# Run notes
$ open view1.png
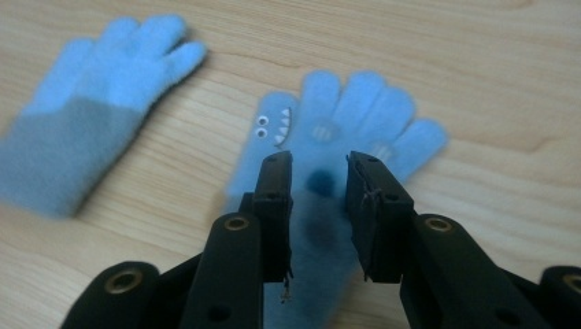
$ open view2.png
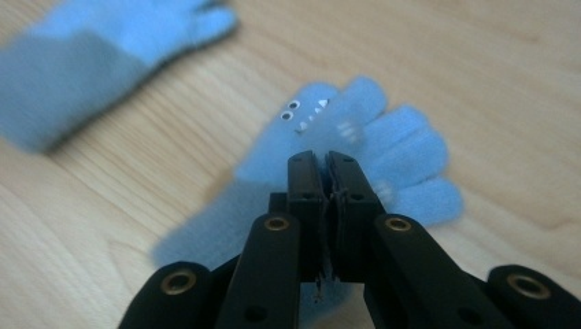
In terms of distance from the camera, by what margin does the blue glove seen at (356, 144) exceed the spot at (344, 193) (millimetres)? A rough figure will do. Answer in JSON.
{"answer_mm": 49}
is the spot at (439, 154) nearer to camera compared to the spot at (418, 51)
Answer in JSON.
{"answer": true}
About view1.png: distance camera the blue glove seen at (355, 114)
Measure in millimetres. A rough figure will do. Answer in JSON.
{"answer_mm": 153}
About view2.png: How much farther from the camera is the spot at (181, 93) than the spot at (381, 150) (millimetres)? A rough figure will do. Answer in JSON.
{"answer_mm": 21}
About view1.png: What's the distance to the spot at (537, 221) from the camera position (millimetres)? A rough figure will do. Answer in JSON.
{"answer_mm": 131}
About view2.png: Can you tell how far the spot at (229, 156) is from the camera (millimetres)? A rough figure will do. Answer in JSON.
{"answer_mm": 136}
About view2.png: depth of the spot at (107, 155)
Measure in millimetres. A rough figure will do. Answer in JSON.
{"answer_mm": 134}
